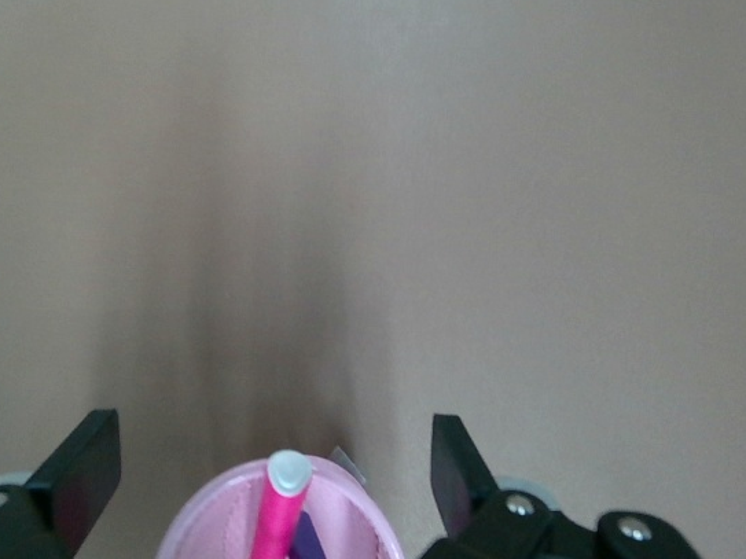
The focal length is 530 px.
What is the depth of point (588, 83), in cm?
35.4
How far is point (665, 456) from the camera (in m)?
0.28
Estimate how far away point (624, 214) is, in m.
0.32
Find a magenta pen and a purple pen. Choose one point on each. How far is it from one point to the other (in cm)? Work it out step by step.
Magenta pen: at (282, 504), depth ≈ 17.7 cm
Purple pen: at (309, 533), depth ≈ 19.4 cm
Offset across the image ≈ 2.1 cm
Depth offset = 19.4 - 17.7 = 1.7 cm
Straight-line distance = sqrt(offset across the image^2 + depth offset^2) = sqrt(2.1^2 + 1.7^2) = 2.7 cm
